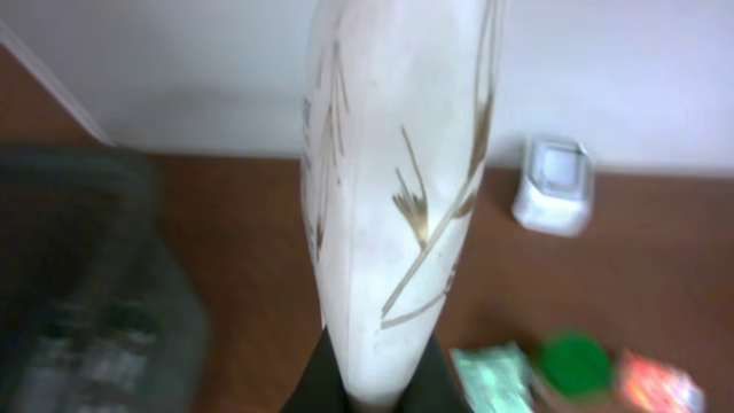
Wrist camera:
What's the 3D distance the spot at pixel column 34, row 386 to the spot at pixel column 112, row 368?
A: 7.9 cm B: 4.0 cm
Answer: A
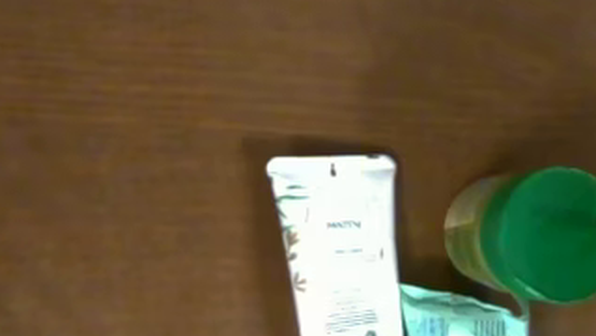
What's the 3D distance the spot at pixel column 443, row 279 to the spot at pixel column 434, row 290?
Answer: 0.9 cm.
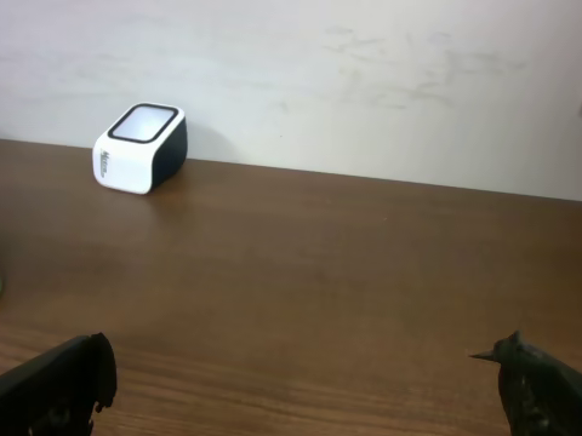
What's the 3D distance the spot at pixel column 367, row 291 to the spot at pixel column 326, row 137?
A: 48.0 cm B: 29.1 cm C: 10.7 cm D: 17.7 cm
Answer: B
